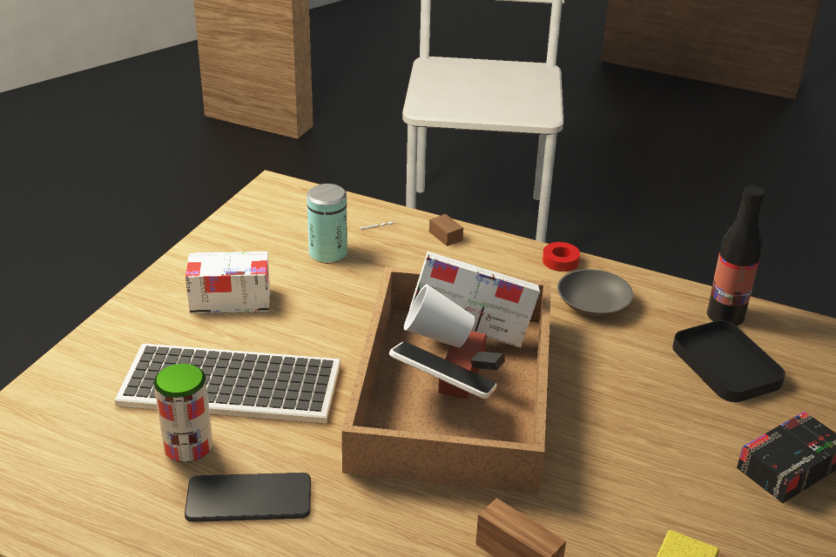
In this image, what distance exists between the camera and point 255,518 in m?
1.380

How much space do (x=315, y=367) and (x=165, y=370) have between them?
0.252m

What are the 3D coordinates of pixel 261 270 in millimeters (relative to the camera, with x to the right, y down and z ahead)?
(-243, -13, 1712)

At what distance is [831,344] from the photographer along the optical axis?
1.709 meters

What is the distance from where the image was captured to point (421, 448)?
141.2cm

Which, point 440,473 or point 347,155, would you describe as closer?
point 440,473

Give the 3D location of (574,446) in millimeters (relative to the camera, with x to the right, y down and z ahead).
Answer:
(214, 231, 1506)

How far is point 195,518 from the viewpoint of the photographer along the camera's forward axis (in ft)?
4.508

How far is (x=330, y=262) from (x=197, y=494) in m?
0.558

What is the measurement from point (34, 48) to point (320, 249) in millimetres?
2708

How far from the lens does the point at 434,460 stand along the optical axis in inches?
55.97

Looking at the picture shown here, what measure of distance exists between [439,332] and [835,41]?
3738 millimetres

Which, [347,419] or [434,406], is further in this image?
[434,406]

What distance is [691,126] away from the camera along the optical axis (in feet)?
13.102

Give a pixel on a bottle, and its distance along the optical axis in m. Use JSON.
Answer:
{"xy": [738, 262], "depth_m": 1.673}

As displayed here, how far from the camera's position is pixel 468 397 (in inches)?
62.25

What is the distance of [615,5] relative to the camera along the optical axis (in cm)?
430.3
